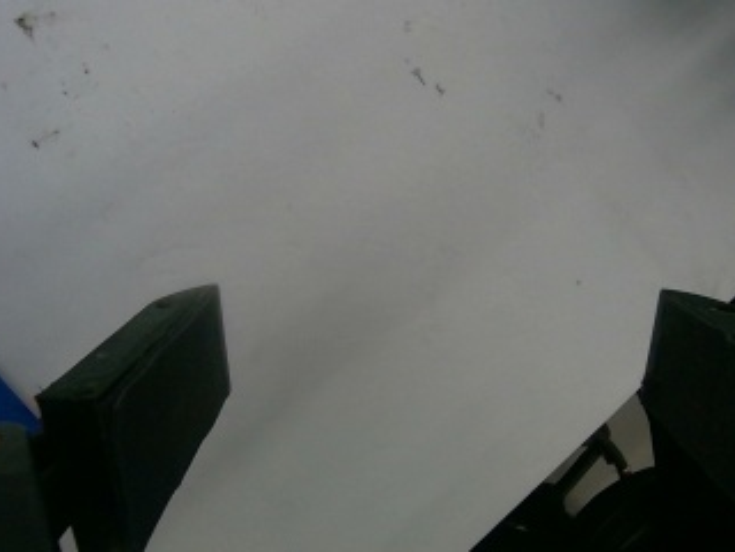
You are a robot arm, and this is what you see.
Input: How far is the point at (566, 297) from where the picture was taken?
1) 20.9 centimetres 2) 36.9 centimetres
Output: 1
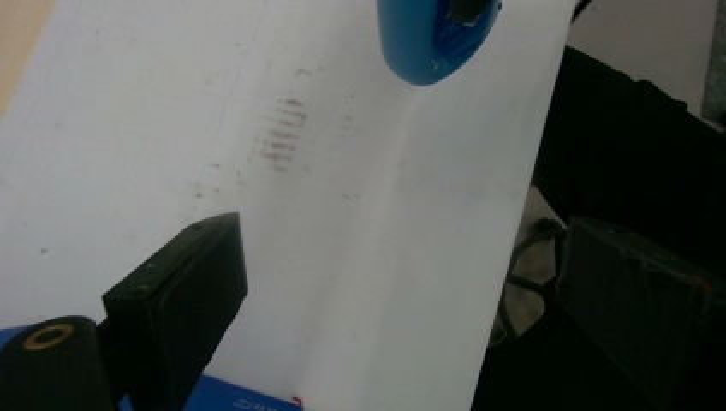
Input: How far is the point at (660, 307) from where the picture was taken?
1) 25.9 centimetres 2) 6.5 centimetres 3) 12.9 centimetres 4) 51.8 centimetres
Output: 2
